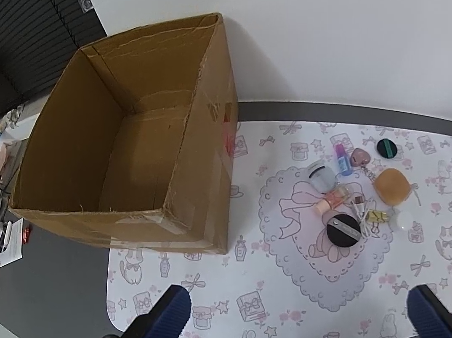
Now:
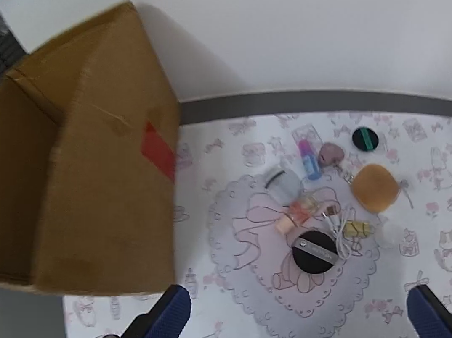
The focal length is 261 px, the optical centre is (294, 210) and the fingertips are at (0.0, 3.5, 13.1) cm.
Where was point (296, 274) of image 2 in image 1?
[328, 247]
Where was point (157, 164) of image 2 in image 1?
[227, 149]
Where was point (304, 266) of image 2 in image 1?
[334, 240]
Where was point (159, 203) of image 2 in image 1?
[226, 181]
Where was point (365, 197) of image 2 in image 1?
[384, 193]
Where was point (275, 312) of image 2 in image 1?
[308, 275]
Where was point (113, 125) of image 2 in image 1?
[211, 112]
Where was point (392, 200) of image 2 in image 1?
[404, 197]
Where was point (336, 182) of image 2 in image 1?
[362, 179]
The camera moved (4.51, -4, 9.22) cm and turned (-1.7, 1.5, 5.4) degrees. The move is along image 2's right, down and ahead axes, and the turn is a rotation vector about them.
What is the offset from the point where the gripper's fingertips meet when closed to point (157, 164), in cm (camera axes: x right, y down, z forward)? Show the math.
Match in image 1: (227, 149)
Lens distortion: too large to triangulate
Depth by eye ~ 28.8 cm
Right of the camera ~ -17.0 cm
Down from the camera ~ -5.7 cm
From the fingertips = (right, down, depth) - fingertips = (-17.0, -5.7, 28.8) - (0.0, 3.5, 13.1) = (-17.0, -9.2, 15.7) cm
Would closing now pinch that exact spot? no
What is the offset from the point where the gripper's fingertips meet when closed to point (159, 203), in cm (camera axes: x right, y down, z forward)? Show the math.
Match in image 1: (226, 181)
Lens distortion: too large to triangulate
Depth by eye ~ 29.1 cm
Right of the camera ~ -16.6 cm
Down from the camera ~ -0.9 cm
From the fingertips = (right, down, depth) - fingertips = (-16.6, -0.9, 29.1) - (0.0, 3.5, 13.1) = (-16.6, -4.4, 16.0) cm
Would closing now pinch that exact spot? no
